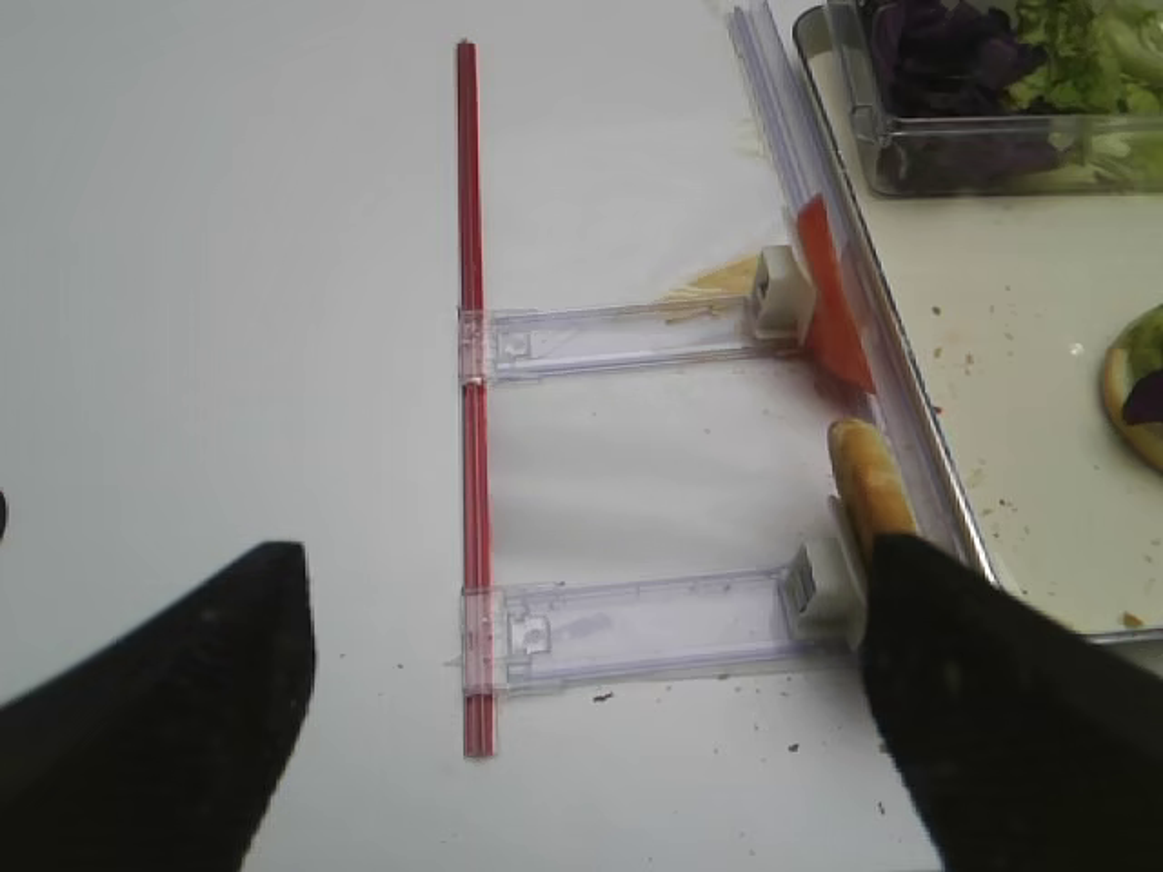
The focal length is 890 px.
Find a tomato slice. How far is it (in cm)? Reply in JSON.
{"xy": [833, 309], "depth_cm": 36.4}
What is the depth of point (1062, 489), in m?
0.36
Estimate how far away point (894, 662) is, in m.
0.11
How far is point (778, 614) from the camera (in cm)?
33.5
